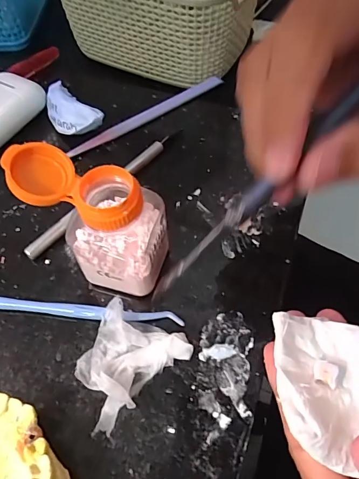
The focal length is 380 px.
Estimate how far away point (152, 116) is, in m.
0.29
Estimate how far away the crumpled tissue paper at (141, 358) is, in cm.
19.1
